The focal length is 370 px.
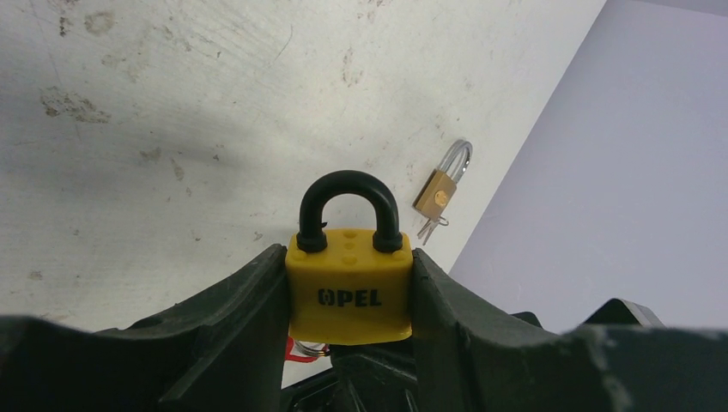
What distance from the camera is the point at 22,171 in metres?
0.134

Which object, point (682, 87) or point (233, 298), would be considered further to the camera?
point (682, 87)

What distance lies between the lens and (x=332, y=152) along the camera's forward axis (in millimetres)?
265

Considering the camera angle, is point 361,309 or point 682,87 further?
point 682,87

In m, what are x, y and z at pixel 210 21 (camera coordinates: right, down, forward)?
(-0.065, -0.081, 0.158)

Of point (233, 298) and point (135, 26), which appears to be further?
point (135, 26)

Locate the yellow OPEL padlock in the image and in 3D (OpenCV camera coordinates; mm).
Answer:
(348, 287), at (-5, 25, 122)

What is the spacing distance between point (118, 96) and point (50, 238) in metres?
0.066

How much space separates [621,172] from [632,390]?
74.4cm

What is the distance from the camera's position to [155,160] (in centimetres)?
17.0

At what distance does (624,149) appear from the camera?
638 mm

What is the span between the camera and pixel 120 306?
19.3 centimetres

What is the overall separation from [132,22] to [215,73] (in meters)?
0.039

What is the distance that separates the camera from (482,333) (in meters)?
0.065

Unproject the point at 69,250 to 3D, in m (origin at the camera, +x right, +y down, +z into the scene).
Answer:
(-0.127, 0.017, 0.159)

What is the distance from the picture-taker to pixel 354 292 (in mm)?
122

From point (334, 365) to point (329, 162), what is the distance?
6.04 inches

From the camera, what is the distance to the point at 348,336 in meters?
0.129
